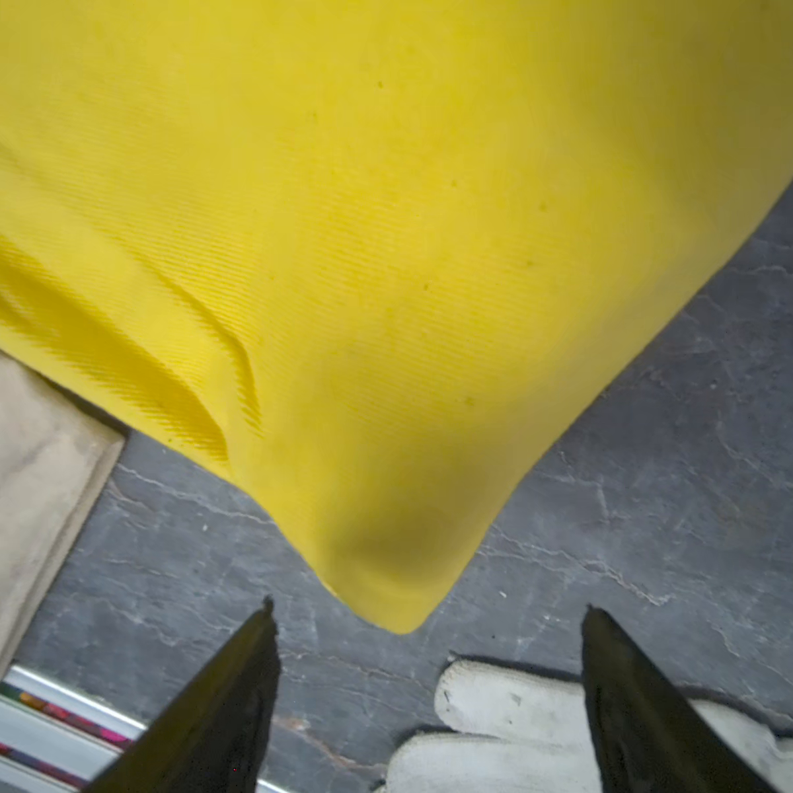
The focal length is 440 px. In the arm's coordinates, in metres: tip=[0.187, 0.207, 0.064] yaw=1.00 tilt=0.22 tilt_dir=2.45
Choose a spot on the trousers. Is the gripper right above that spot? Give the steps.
Trousers: at (336, 205)
Where the gripper would land: (419, 510)
Error right in the picture ≈ -0.020 m
Error up in the picture ≈ 0.086 m
Picture right, in the arm's axes = (cos(yaw), sin(yaw)) = (cos(1.00), sin(1.00)) = (0.540, 0.841)
Picture up, in the arm's axes = (-sin(yaw), cos(yaw)) = (-0.841, 0.540)
Move = error right * picture right + error up * picture up = -0.020 * (0.540, 0.841) + 0.086 * (-0.841, 0.540) = (-0.083, 0.030) m
Target = tip + move = (0.187, 0.207) + (-0.083, 0.030) = (0.104, 0.237) m
Distance to move = sqrt((-0.083)^2 + 0.030^2) = 0.088 m
Lined up (within 0.02 m)? 0.088 >= 0.02, so no
